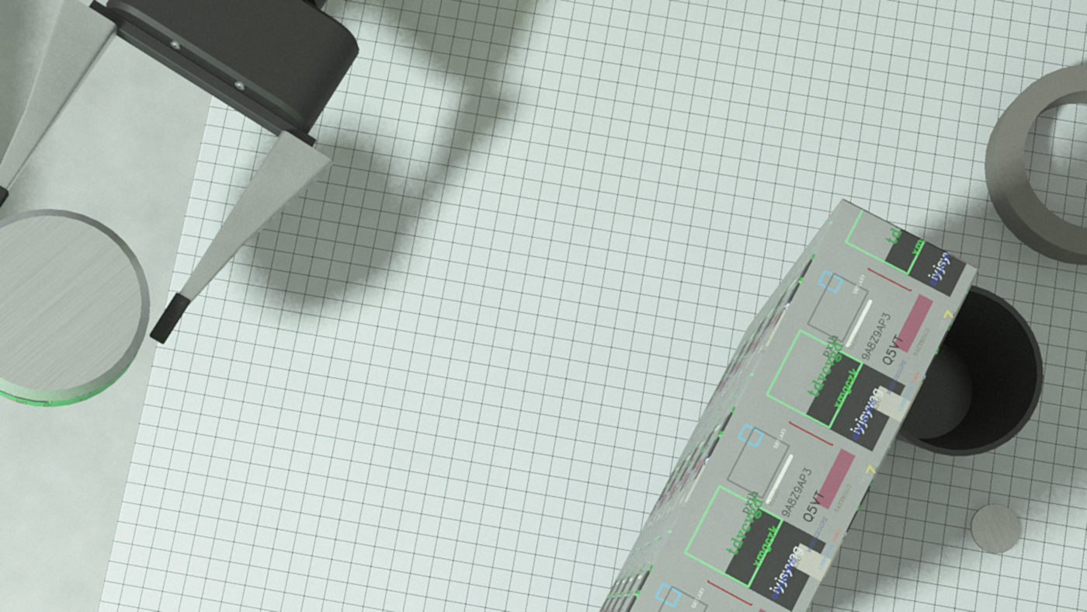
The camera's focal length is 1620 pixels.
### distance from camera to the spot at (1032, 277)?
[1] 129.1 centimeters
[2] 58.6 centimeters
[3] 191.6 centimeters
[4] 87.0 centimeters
[4]

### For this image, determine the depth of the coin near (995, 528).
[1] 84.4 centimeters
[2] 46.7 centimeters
[1]

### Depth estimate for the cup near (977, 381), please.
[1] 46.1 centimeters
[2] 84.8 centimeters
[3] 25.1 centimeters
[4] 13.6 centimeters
[2]

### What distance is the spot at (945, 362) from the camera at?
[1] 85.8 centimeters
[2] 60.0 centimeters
[1]

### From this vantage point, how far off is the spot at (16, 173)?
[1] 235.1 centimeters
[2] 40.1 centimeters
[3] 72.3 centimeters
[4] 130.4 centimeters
[3]

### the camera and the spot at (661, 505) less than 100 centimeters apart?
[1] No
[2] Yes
[2]

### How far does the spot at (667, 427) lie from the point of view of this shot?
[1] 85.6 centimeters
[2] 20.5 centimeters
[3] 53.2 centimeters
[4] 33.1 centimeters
[1]

